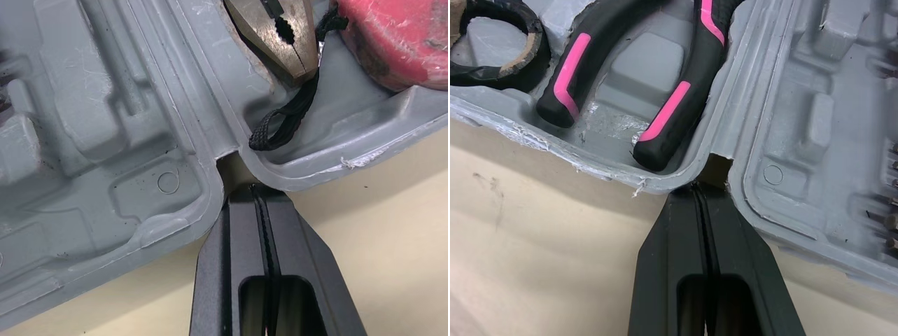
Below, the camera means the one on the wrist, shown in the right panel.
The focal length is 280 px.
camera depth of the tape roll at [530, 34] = 10.4 centimetres
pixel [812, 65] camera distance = 12.4 centimetres
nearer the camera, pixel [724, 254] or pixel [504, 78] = Pixel [724, 254]
